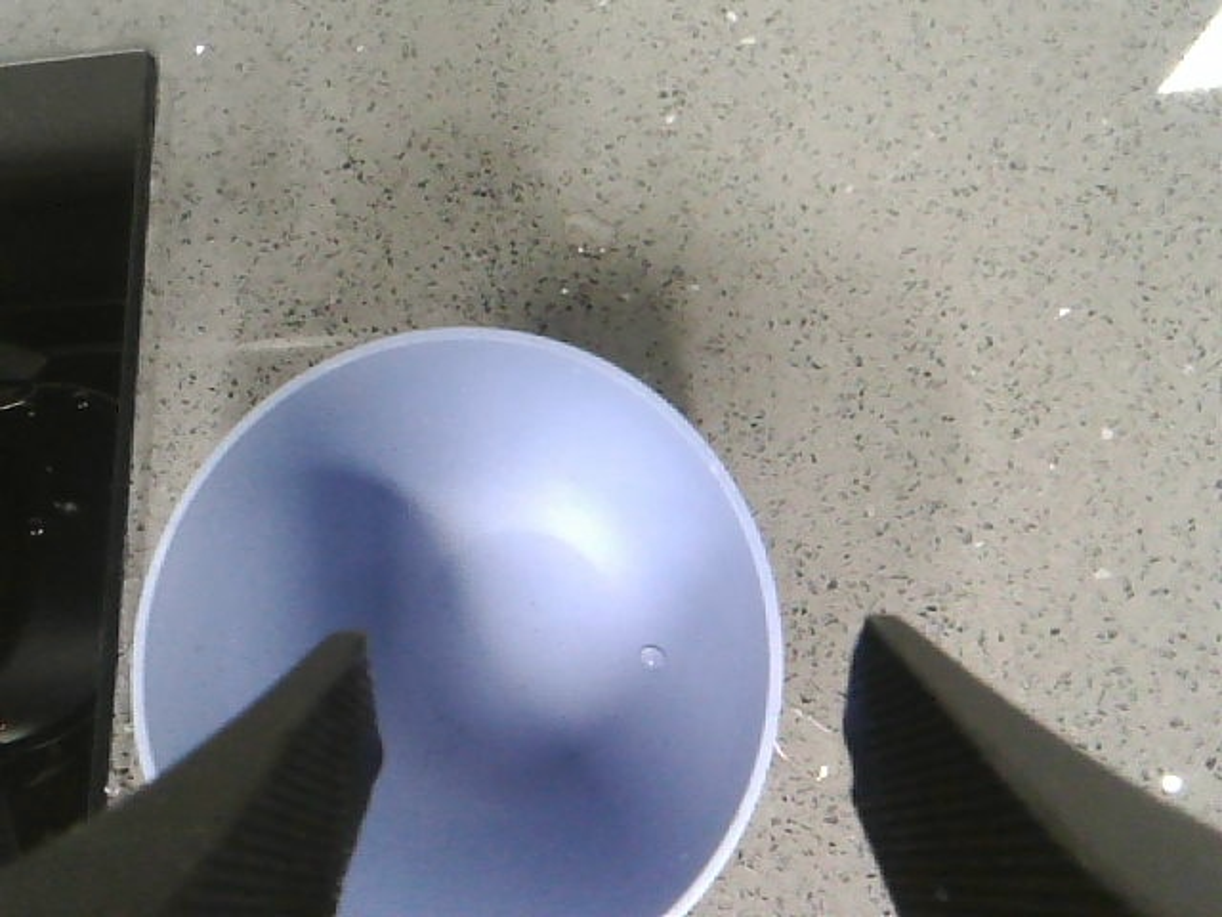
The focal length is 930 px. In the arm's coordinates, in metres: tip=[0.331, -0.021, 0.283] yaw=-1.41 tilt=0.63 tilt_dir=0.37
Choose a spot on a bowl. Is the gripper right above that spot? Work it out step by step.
Bowl: pixel (478, 497)
Where the gripper would land: (696, 683)
Offset right in the image ≈ -0.064 m
Offset up in the image ≈ 0.055 m
Image right, in the arm's axes = (cos(yaw), sin(yaw)) = (cos(-1.41), sin(-1.41)) = (0.160, -0.987)
Image up, in the arm's axes = (-sin(yaw), cos(yaw)) = (0.987, 0.160)
Move = offset right * image right + offset up * image up = -0.064 * (0.160, -0.987) + 0.055 * (0.987, 0.160) = (0.044, 0.072) m
Target = tip + move = (0.331, -0.021) + (0.044, 0.072) = (0.375, 0.051) m
Length of the move = sqrt(0.044^2 + 0.072^2) = 0.084 m
Lined up (within 0.02 m)? 0.084 >= 0.02, so no
